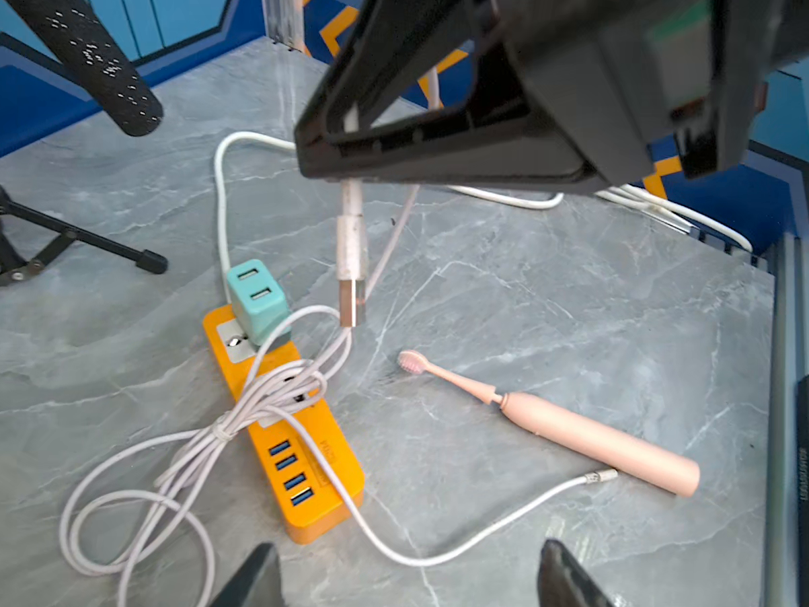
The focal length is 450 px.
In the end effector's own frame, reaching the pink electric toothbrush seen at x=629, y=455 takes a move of 151 mm right, 139 mm down and 174 mm forward.
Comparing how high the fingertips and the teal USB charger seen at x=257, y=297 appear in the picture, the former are lower.
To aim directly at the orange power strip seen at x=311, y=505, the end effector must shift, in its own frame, down.
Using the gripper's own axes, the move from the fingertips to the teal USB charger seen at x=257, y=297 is 95 mm left, 33 mm down and 190 mm forward.
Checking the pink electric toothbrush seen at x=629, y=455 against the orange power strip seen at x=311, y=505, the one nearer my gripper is the orange power strip.
